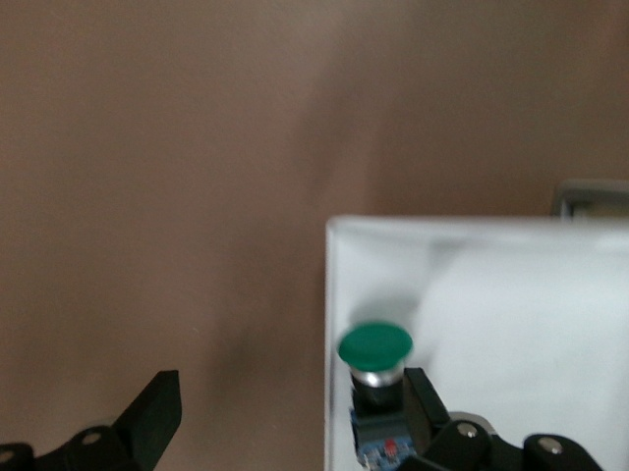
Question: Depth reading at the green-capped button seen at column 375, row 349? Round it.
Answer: 21 cm.

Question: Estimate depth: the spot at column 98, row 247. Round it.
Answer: 29 cm.

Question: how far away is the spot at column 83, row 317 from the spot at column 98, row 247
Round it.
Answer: 6 cm.

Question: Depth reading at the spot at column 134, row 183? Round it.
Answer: 28 cm.

